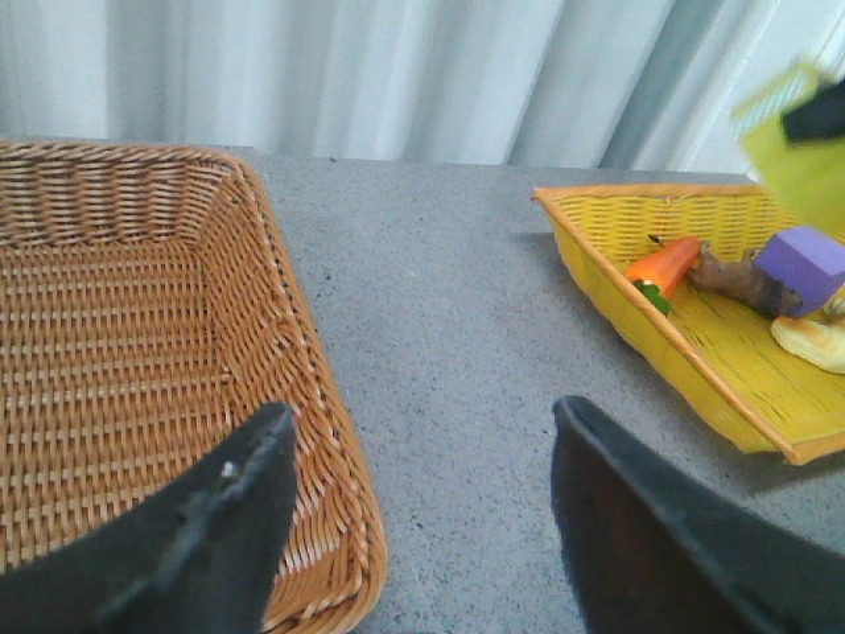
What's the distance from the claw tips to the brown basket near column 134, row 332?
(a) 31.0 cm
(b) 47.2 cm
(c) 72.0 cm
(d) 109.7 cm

(a) 31.0 cm

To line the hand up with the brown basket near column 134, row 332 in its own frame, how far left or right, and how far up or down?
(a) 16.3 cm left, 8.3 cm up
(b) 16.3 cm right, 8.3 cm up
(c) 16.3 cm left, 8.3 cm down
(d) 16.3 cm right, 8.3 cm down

(c) 16.3 cm left, 8.3 cm down

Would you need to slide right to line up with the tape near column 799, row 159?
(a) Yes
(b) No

(a) Yes

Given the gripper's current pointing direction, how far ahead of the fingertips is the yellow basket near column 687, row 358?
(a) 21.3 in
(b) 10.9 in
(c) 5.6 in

(b) 10.9 in

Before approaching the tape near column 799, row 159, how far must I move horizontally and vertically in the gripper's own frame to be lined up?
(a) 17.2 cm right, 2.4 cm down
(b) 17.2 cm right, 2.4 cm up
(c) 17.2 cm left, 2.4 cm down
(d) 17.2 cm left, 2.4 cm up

(b) 17.2 cm right, 2.4 cm up

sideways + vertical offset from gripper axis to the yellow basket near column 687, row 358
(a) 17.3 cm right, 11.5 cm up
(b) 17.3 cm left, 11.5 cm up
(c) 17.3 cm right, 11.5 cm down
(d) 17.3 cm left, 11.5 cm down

(c) 17.3 cm right, 11.5 cm down

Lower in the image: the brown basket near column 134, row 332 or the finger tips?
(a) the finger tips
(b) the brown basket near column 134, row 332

(a) the finger tips

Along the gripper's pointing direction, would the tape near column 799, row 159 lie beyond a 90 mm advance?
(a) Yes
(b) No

(a) Yes

